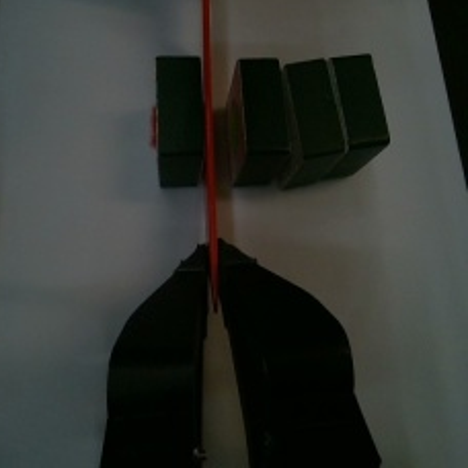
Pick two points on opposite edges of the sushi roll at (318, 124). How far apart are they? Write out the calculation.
Actual span ≈ 2.3 cm
Edge pixels: (290, 123), (343, 125)
Apparent span = sqrt((343 - 290)^2 + (125 - 123)^2) = 53 px
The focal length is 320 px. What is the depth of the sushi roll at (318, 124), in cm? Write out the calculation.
Depth = focal length * actual span / apparent span = 320 * 2.3 / 53 = 13.9 cm
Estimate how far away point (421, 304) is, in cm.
16.3
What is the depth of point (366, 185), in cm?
17.3
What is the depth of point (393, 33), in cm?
19.5
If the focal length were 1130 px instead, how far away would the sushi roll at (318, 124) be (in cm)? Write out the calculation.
Depth = focal length * actual span / apparent span = 1130 * 2.3 / 53 = 49.0 cm
